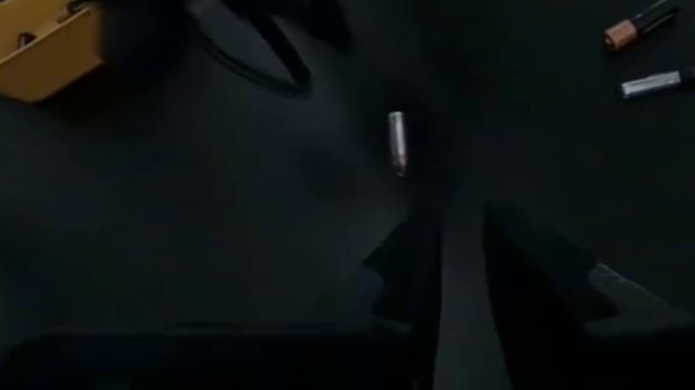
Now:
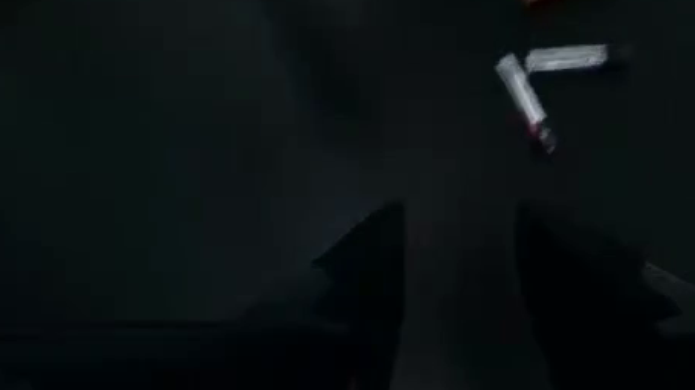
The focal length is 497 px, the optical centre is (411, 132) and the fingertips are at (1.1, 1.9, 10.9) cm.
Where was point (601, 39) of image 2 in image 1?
[673, 67]
